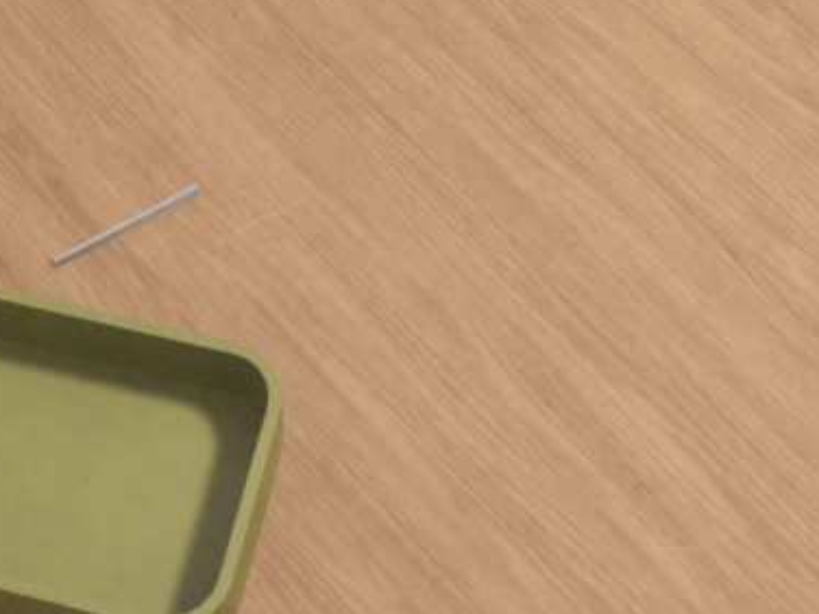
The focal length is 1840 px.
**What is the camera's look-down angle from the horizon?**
~64 deg.

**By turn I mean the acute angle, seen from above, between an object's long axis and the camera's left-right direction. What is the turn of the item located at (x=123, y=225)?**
~33 deg.

